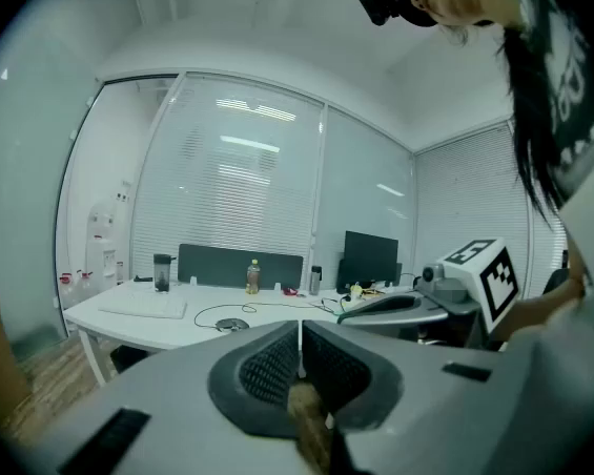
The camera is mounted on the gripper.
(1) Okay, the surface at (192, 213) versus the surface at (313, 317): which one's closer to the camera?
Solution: The surface at (313, 317)
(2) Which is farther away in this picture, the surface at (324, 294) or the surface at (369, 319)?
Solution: The surface at (324, 294)
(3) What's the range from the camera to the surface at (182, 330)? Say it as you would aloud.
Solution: Forty-three centimetres
